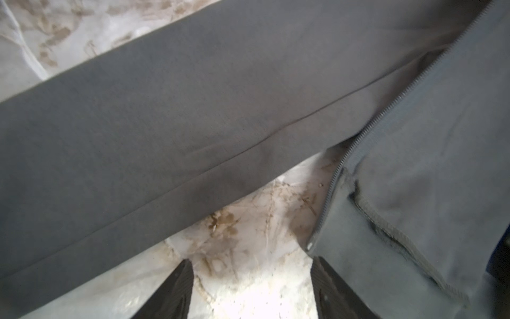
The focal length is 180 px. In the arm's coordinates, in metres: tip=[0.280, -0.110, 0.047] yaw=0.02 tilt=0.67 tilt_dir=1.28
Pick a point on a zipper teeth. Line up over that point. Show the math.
Zipper teeth: at (376, 120)
Spot straight below the gripper: (238, 252)
Error right in the picture ≈ 0.104 m
Error up in the picture ≈ 0.091 m
Picture right, in the arm's axes = (cos(yaw), sin(yaw)) = (cos(0.02), sin(0.02)) = (1.000, 0.020)
Picture up, in the arm's axes = (-sin(yaw), cos(yaw)) = (-0.020, 1.000)
Move = error right × picture right + error up × picture up = 0.104 × (1.000, 0.020) + 0.091 × (-0.020, 1.000) = (0.102, 0.093) m
New position = tip + move = (0.280, -0.110) + (0.102, 0.093) = (0.382, -0.017) m
Length of the move = √(0.102² + 0.093²) = 0.138 m
Already lined up (within 0.02 m)? 0.138 ≥ 0.02, so no
